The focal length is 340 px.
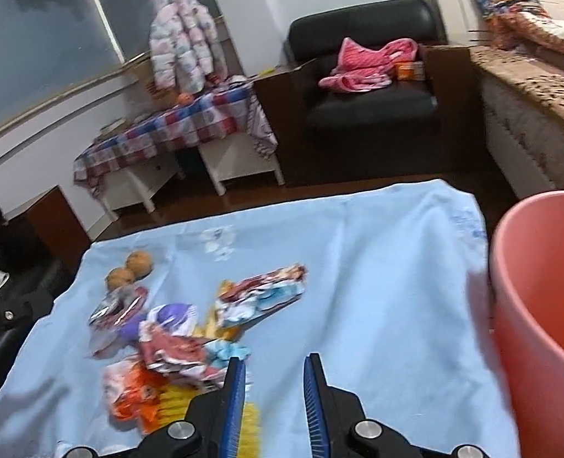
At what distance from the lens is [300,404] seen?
7.75 inches

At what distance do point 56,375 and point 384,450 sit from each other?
0.37 meters

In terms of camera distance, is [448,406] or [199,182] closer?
[448,406]

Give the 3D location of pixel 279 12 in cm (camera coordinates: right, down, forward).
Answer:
(-0.6, -131.4, 174.2)

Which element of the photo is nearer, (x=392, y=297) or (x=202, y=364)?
(x=202, y=364)

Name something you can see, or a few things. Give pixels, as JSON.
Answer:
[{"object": "yellow wrapper", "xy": [244, 439]}]

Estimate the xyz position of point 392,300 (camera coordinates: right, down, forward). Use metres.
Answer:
(0.086, 0.054, 0.250)

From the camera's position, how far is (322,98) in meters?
1.48

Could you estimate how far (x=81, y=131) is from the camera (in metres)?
1.93

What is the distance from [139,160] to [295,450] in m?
1.86

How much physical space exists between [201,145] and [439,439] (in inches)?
66.32

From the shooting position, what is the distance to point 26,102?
1.52 m

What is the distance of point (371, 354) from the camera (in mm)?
216

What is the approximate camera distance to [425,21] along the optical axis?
4.628 feet

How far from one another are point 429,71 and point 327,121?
0.47 m

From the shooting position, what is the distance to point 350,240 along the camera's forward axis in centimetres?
32.8

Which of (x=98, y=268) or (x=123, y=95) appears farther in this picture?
(x=123, y=95)

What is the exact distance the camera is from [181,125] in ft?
5.14
